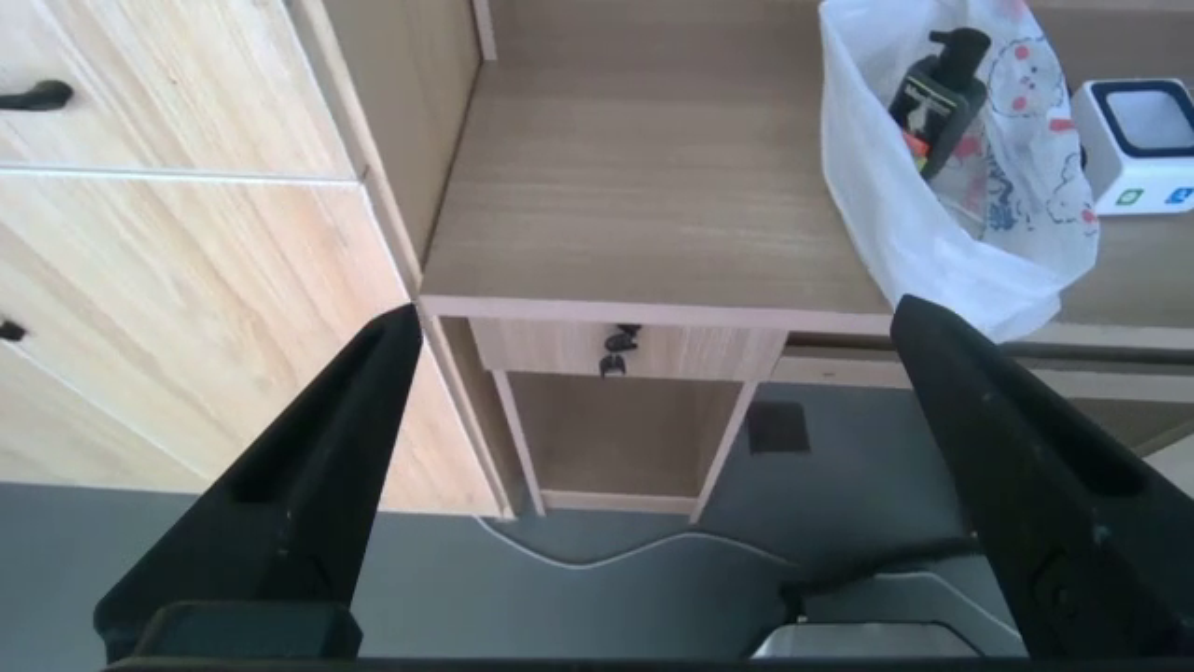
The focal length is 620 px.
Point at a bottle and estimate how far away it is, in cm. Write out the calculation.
Pixel: (939, 101)
Opposite edges: (906, 77), (973, 117)
Apparent size = √((973 − 906)² + (117 − 77)²) = 78 px
Physical size ≈ 6.3 cm
Distance from the camera = focal length × physical size ÷ apparent size = 620 × 6.3 ÷ 78 = 50.1 cm
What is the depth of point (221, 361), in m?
0.641
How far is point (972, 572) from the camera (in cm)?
107.3
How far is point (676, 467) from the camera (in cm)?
104.1
